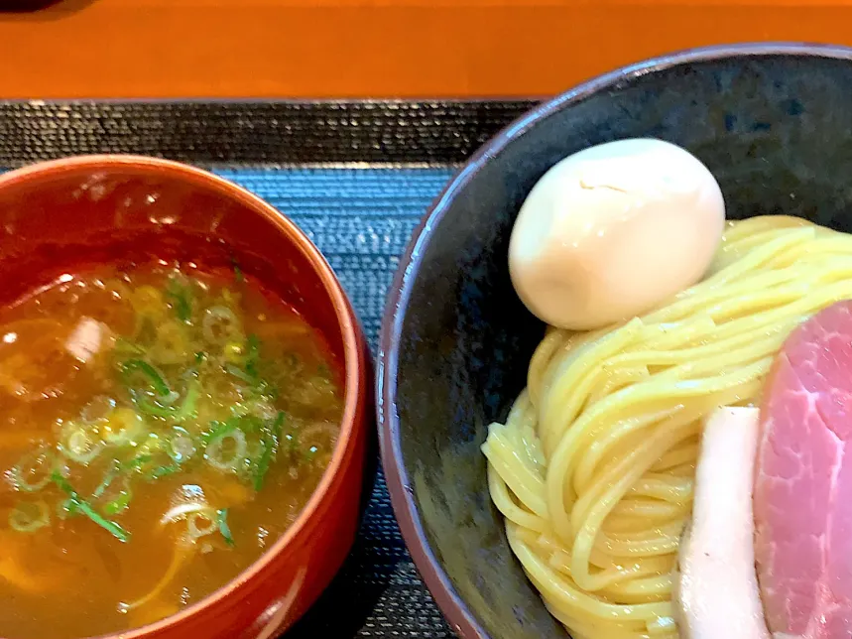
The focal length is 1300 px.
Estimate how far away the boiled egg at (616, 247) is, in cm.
30.6
